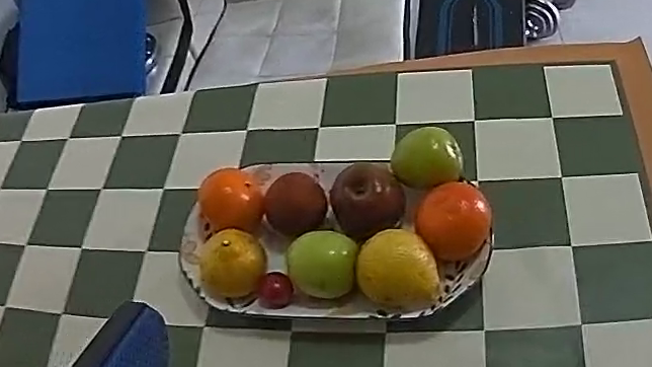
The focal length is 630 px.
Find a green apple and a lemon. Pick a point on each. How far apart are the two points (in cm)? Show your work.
Green apple: at (427, 159), depth ≈ 52.1 cm
Lemon: at (399, 274), depth ≈ 46.2 cm
Offset in the image plane ≈ 8.7 cm
Depth offset = 52.1 - 46.2 = 5.9 cm
Distance = √(offset in the image plane² + depth offset²) = √(8.7² + 5.9²) = 10.5 cm
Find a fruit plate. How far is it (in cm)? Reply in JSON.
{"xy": [461, 278], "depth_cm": 49.8}
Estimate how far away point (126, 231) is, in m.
0.575
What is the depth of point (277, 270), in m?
0.522
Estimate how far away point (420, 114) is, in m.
0.641
